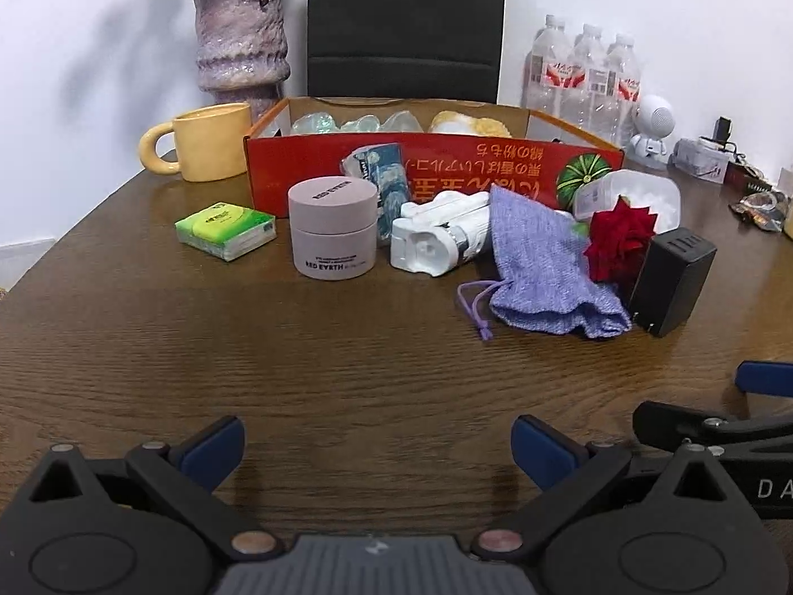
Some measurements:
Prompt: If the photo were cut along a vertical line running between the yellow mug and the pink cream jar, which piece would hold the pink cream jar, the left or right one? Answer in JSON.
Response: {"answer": "right"}

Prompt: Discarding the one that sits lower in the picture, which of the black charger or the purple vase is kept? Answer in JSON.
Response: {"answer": "the purple vase"}

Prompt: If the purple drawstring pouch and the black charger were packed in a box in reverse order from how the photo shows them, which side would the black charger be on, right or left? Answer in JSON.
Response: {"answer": "left"}

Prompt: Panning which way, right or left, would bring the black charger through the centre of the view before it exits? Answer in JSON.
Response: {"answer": "right"}

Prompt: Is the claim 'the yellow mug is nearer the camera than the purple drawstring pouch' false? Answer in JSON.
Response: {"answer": "yes"}

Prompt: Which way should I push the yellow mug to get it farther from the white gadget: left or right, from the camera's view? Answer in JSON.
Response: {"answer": "left"}

